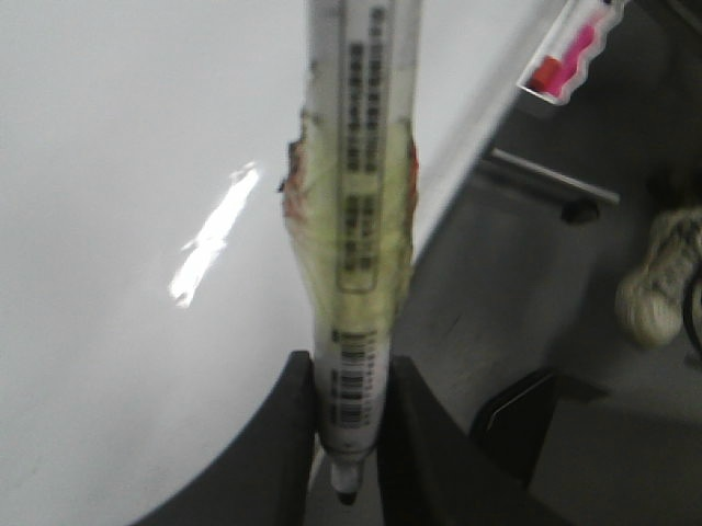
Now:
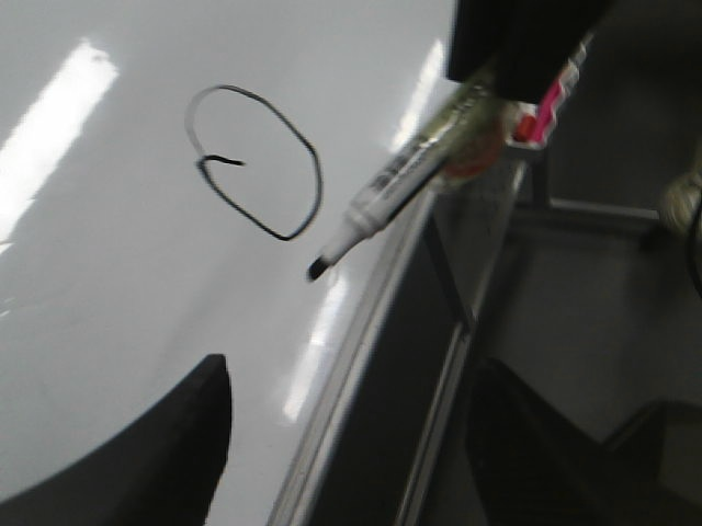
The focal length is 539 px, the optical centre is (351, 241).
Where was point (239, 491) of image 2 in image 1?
out of view
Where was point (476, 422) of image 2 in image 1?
on the gripper
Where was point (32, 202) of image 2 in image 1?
out of view
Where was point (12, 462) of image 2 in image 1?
out of view
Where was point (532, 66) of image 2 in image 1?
moved
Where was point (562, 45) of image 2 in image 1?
moved
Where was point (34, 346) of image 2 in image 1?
out of view
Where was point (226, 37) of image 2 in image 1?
out of view
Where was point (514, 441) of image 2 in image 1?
on the gripper
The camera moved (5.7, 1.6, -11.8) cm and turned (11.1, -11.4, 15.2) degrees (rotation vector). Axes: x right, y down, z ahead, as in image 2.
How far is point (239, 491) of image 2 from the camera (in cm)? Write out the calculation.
In image 1: out of view, so can't triangulate
Depth by eye ≈ 27.1 cm
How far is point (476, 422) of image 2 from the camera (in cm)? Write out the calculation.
In image 1: it moves with the camera, so can't triangulate
Depth by eye ≈ 10.3 cm
